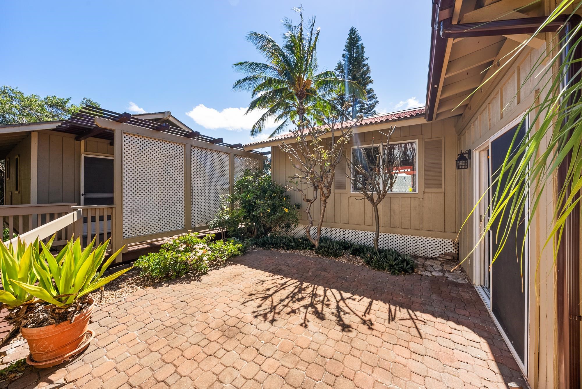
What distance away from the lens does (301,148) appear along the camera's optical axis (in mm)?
5930

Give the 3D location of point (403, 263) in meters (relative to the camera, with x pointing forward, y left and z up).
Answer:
(4.66, -2.39, -1.47)

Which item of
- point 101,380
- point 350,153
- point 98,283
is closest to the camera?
point 101,380

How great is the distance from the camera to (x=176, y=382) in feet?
6.83

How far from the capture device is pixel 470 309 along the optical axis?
3.16 m

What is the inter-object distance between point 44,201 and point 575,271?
9722mm

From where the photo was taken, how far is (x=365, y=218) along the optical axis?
6094 millimetres

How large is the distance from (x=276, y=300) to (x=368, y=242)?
3582 millimetres

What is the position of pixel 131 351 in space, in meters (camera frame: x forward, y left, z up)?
(2.44, 1.78, -1.75)

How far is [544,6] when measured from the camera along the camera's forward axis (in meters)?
1.83

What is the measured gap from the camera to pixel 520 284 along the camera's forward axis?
2.28 m

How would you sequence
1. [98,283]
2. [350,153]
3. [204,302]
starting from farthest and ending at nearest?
[350,153] → [204,302] → [98,283]

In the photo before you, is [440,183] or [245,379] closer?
[245,379]

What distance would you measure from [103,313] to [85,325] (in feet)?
2.47

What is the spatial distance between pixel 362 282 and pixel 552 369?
246cm

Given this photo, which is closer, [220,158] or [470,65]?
[470,65]

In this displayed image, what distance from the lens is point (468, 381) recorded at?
206cm

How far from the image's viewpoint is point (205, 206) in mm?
6883

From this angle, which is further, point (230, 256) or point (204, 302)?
point (230, 256)

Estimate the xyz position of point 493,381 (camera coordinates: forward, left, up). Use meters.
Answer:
(2.07, -1.91, -1.76)

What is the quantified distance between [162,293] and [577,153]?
4767 millimetres

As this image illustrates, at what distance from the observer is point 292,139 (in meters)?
6.66

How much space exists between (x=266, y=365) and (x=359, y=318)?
4.52 feet
